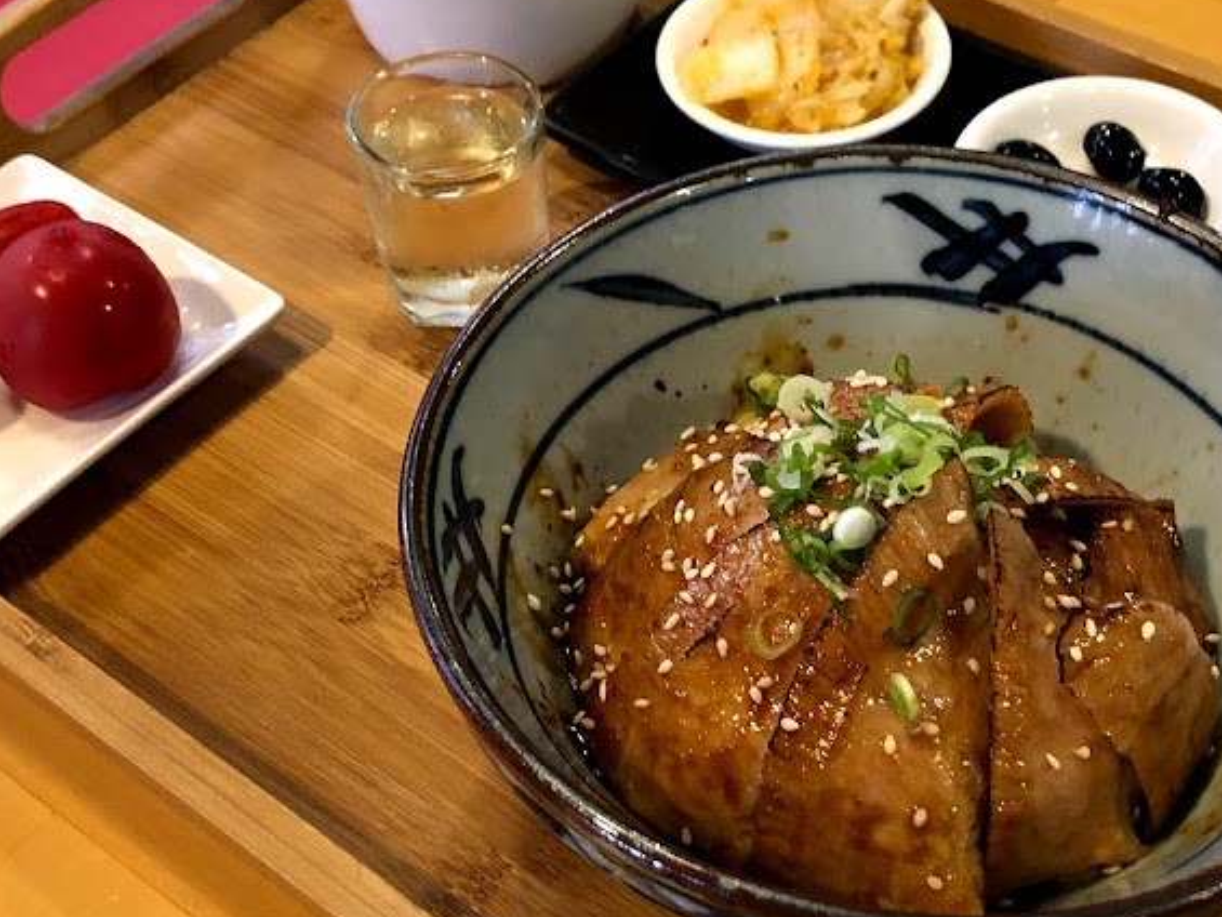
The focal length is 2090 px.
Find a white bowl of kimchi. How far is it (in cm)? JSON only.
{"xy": [803, 55], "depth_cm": 50.8}
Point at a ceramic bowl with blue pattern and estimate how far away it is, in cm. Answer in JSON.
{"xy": [1093, 379], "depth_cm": 40.5}
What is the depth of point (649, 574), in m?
0.371
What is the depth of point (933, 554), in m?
0.353
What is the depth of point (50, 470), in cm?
44.0
